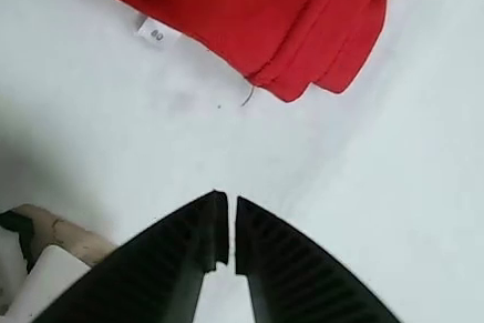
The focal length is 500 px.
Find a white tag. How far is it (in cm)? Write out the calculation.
Location: (162, 36)
Edges: (141, 25), (174, 42)
Size in the image = √((174 - 141)² + (42 - 25)²) = 37 px
Actual size ≈ 1.4 cm
Depth = focal length · actual size / size in the image = 500 · 1.4 / 37 = 18.9 cm
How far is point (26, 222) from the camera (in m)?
0.229
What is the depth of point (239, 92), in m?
0.207
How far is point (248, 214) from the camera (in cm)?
12.9
